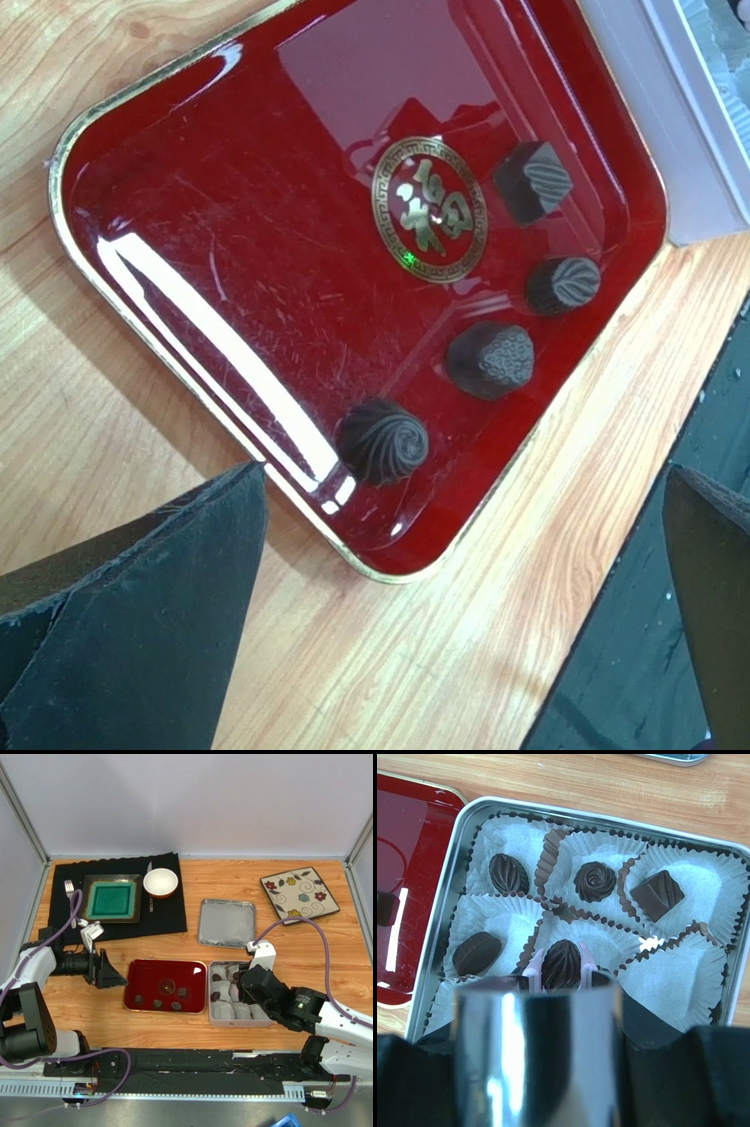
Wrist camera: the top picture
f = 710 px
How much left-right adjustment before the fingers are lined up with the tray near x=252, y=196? left: 0.067 m
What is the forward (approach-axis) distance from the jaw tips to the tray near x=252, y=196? 0.108 m
